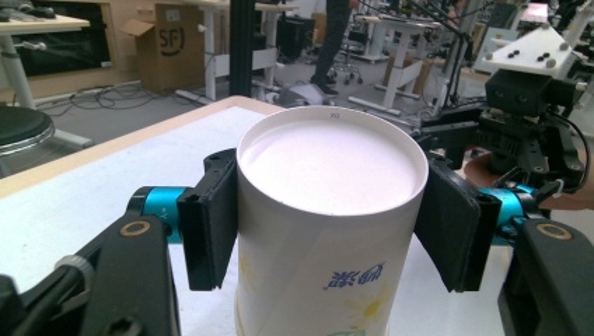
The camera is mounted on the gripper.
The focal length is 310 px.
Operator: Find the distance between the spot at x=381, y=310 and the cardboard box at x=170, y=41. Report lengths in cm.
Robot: Approximately 261.0 cm.
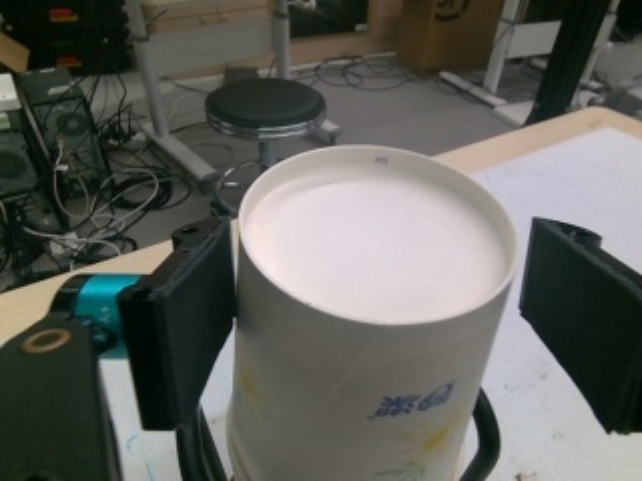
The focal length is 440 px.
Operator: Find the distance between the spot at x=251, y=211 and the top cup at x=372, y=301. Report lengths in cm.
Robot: Approximately 3.5 cm.
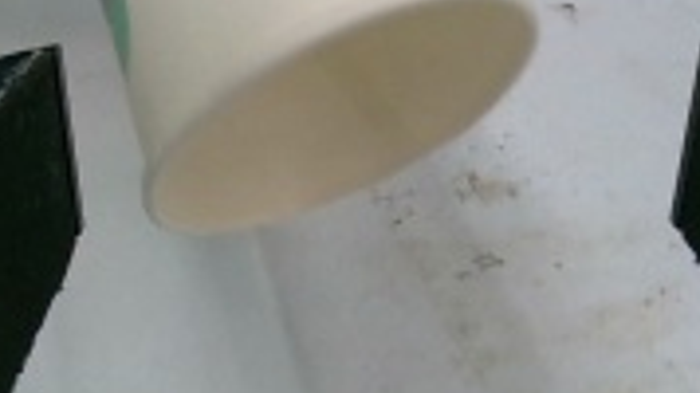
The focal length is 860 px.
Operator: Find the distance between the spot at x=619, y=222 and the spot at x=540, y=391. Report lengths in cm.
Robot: Approximately 6.9 cm.
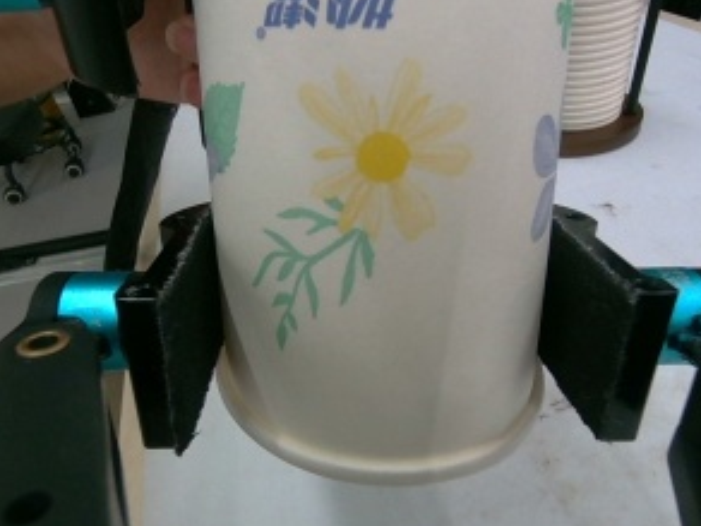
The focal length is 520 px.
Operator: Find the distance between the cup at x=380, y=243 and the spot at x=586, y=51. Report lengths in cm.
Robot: Approximately 30.3 cm.
